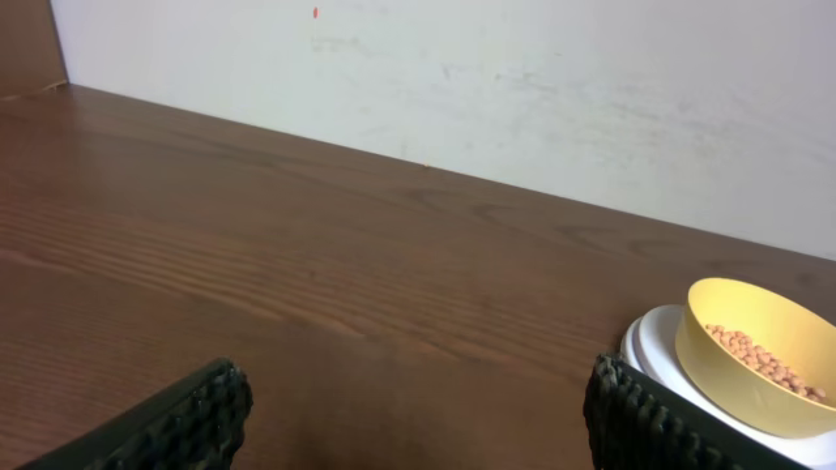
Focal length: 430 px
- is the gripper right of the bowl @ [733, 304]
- No
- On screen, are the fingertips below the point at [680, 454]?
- No
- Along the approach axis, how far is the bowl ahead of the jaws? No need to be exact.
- 210 millimetres
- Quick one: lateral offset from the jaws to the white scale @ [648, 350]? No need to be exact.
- Right 172 millimetres
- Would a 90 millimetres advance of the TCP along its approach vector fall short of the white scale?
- Yes
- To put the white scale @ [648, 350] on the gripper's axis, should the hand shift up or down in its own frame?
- Down
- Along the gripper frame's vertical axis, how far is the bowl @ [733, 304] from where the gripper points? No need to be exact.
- Down 127 millimetres
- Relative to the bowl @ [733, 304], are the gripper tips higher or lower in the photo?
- Lower
